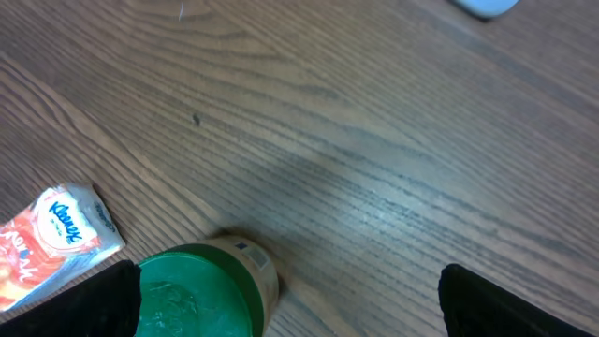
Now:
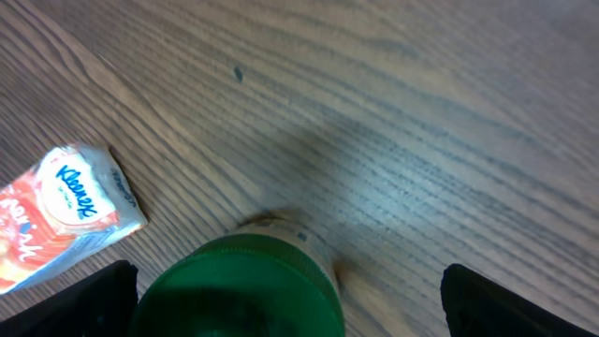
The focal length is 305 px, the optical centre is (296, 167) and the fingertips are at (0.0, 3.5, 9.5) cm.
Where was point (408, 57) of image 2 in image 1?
[330, 98]
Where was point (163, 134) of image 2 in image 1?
[137, 171]
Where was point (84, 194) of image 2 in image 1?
[72, 223]
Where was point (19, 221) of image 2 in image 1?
[19, 249]
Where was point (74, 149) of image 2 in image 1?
[63, 188]
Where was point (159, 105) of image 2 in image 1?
[134, 148]
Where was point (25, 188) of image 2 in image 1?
[24, 222]
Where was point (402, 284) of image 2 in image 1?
[336, 283]
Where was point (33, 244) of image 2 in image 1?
[30, 267]
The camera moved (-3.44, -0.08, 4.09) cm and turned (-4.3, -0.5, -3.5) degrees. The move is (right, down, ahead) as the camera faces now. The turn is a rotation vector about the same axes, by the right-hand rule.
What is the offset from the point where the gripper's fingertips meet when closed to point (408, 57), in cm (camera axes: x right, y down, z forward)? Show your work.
In image 1: (330, 98)
Lens distortion: small
Corrected for the turn = (330, 98) rotated by (4.3, 0.5, 3.5) degrees = (338, 76)
Shift in x = 338 - 408 = -70 px
Pixels from centre = 338 - 296 = 42 px
Depth = (focal length × move right - pixels from centre × move ahead) / shift = (305 × (-3.44) - 42 × 4.09) / (-70) = (-1049.2 - 171.78) / (-70) = -1220.98 / (-70) = 17.4 cm
Right of the camera = (x - centre x) × depth / focal length = (408 - 296) × 17.4 / 305 = 6.4 cm
Down from the camera = (y - centre y) × depth / focal length = (57 - 167) × 17.4 / 305 = -6.3 cm
Offset = (right, down, depth) - fingertips = (6.4, -6.3, 17.4) - (0.0, 3.5, 9.5) = (6.4, -9.8, 7.9) cm
Would the fingertips close on that exact spot? no
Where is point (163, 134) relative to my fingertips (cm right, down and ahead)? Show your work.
In image 1: (137, 171)
Lens distortion: small
Corrected for the turn = (137, 171) rotated by (4.3, 0.5, 3.5) degrees = (141, 139)
Shift in x = 141 - 163 = -22 px
Pixels from centre = 141 - 296 = -155 px
Depth = (focal length × move right - pixels from centre × move ahead) / shift = (305 × (-3.44) - (-155) × 4.09) / (-22) = (-1049.2 - (-633.95)) / (-22) = -415.25 / (-22) = 18.9 cm
Right of the camera = (x - centre x) × depth / focal length = (163 - 296) × 18.9 / 305 = -8.2 cm
Down from the camera = (y - centre y) × depth / focal length = (134 - 167) × 18.9 / 305 = -2.0 cm
Offset = (right, down, depth) - fingertips = (-8.2, -2.0, 18.9) - (0.0, 3.5, 9.5) = (-8.2, -5.5, 9.4) cm
Would the fingertips close on that exact spot? no
